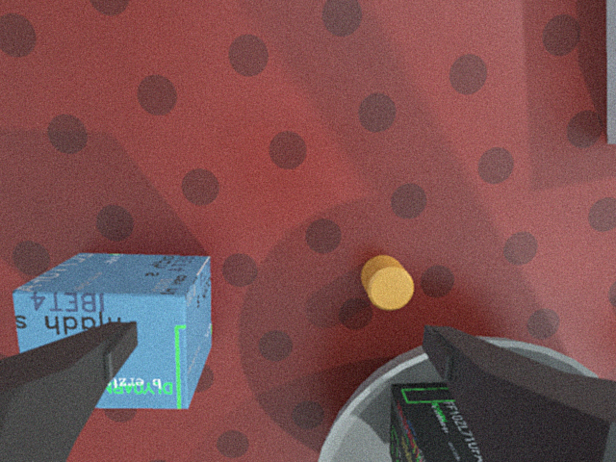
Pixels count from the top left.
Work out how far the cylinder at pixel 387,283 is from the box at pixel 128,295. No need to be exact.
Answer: 125 millimetres
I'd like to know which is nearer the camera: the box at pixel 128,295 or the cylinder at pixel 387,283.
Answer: The box
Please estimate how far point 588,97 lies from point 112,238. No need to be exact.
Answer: 271 millimetres
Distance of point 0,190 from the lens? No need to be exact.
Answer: 224 millimetres
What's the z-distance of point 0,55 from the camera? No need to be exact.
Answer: 210 millimetres
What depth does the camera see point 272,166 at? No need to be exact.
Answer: 228 millimetres
